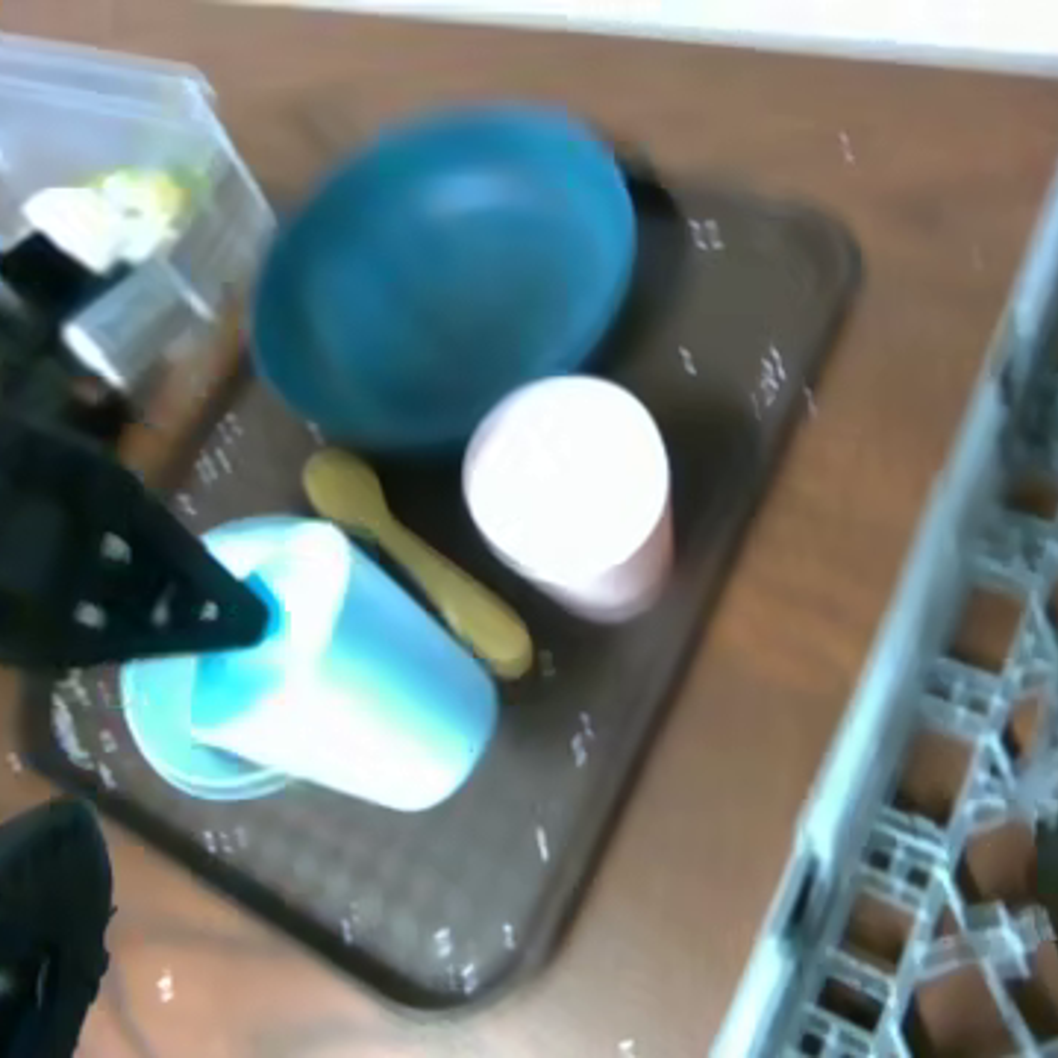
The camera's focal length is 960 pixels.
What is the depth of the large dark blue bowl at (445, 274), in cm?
47.3
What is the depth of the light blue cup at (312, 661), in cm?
32.3
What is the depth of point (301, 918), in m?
0.399
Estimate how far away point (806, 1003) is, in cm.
32.6
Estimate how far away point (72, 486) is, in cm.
26.4
